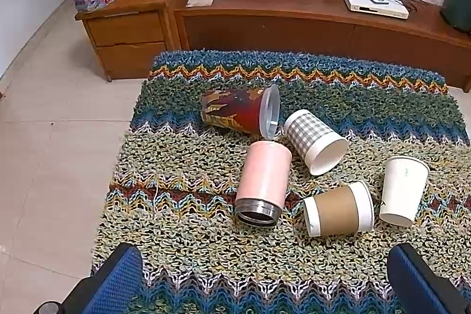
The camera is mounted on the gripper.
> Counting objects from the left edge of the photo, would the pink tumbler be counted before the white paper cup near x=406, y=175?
yes
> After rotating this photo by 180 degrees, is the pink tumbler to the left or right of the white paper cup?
right
